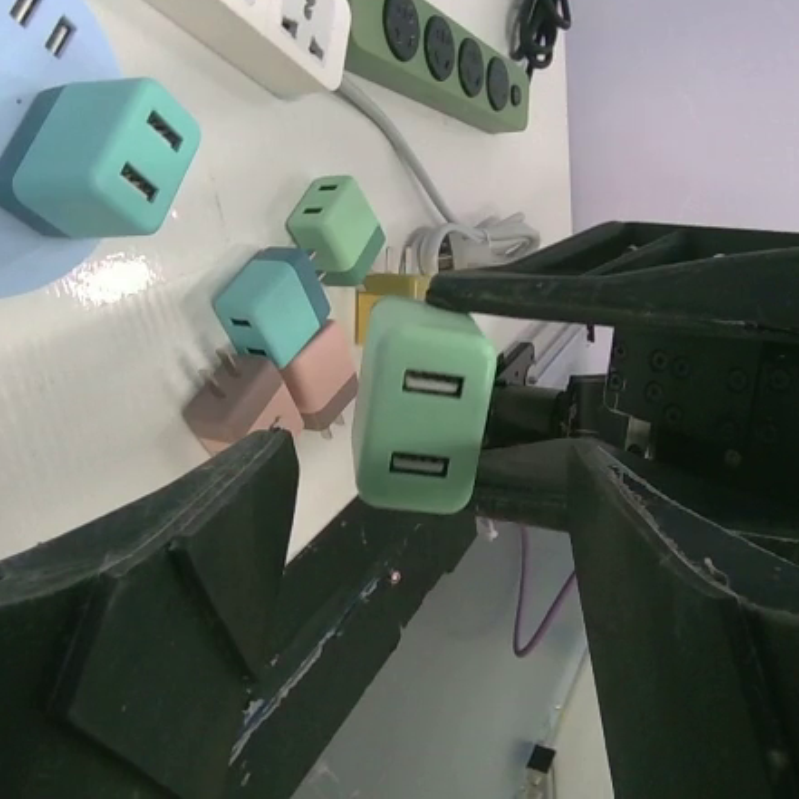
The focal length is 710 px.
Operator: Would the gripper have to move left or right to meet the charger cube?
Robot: Left.
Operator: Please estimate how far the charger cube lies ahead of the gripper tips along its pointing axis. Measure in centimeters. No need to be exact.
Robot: Roughly 7 cm.
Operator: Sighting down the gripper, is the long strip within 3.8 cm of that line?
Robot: No.
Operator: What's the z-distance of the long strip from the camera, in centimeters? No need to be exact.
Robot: Roughly 41 cm.
